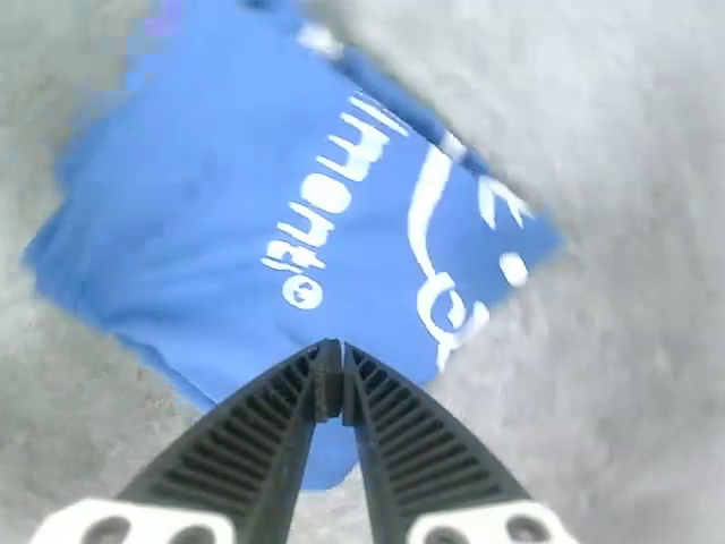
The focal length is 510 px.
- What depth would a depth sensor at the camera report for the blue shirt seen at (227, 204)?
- 22 cm
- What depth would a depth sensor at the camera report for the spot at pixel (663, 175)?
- 23 cm
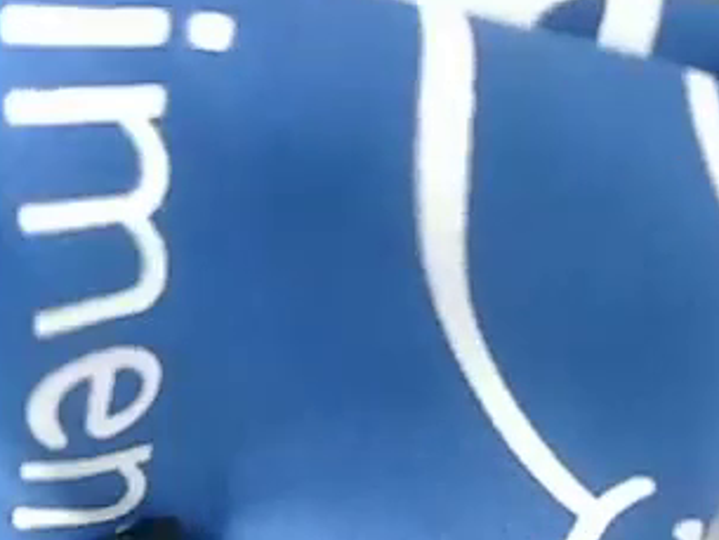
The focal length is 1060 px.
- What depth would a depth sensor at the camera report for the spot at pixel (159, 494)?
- 12 cm
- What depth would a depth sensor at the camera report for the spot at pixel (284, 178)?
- 11 cm
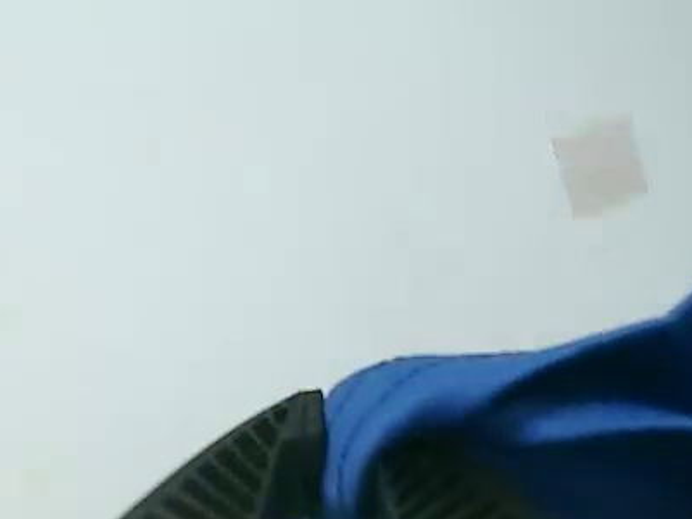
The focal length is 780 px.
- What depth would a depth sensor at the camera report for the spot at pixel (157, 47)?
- 55 cm
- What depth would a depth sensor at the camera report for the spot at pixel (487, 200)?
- 55 cm
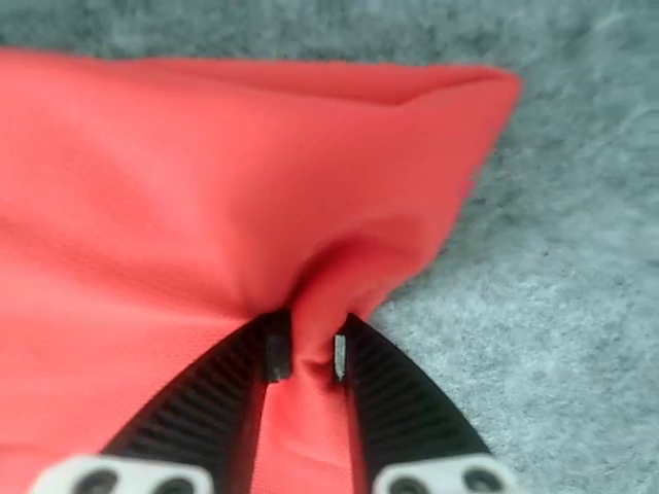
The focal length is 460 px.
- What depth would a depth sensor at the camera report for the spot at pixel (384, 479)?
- 7 cm
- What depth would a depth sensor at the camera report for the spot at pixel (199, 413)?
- 9 cm
